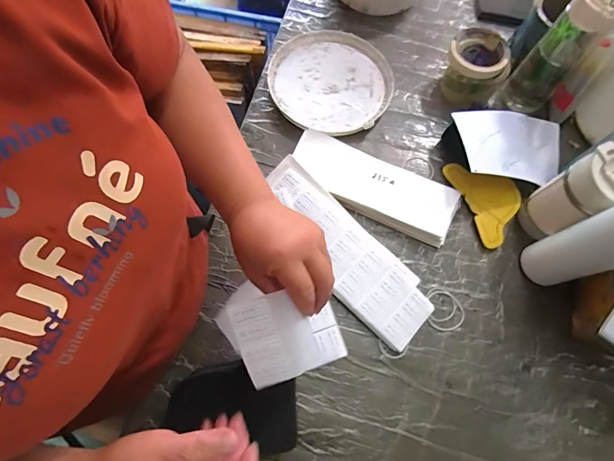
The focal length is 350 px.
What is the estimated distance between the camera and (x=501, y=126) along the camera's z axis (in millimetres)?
548

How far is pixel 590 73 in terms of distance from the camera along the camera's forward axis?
1.753ft

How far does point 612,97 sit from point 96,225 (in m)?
0.727

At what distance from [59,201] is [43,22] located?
0.093 m

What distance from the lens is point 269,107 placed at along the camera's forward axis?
60.6cm

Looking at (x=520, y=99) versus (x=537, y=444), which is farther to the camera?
(x=520, y=99)

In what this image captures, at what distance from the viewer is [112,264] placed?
9.18 inches

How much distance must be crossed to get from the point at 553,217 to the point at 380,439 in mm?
376

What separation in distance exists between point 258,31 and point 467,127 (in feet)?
2.053

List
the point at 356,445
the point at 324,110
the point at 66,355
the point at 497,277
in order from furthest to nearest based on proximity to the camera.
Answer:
the point at 324,110, the point at 497,277, the point at 356,445, the point at 66,355

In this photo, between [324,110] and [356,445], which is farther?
[324,110]

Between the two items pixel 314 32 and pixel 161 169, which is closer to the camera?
pixel 161 169

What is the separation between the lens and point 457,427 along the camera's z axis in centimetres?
45.6

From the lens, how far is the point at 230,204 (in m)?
0.352

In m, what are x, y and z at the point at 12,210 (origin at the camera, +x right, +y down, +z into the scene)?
(-0.156, -0.010, 0.186)

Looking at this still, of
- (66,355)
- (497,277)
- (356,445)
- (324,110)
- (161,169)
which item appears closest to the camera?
(66,355)

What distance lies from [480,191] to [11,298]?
57.6 centimetres

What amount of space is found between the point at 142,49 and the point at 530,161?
55.1cm

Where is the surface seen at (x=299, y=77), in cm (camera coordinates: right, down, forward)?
(-1.3, -26.8, 61.9)

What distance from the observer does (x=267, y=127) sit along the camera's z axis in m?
0.596

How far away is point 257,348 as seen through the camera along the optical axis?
1.093ft

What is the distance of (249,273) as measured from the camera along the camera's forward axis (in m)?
0.333

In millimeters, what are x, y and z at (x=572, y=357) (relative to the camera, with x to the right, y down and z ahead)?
(366, 176, 485)
